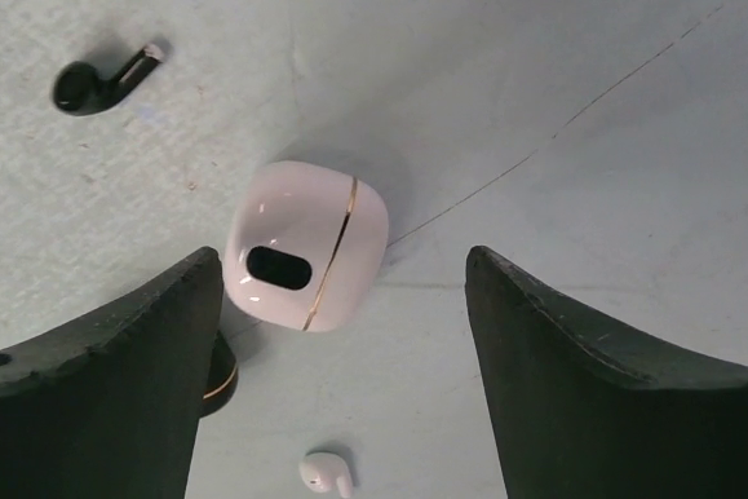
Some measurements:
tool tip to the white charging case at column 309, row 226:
1.2 cm.
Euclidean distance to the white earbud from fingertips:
12.4 cm.
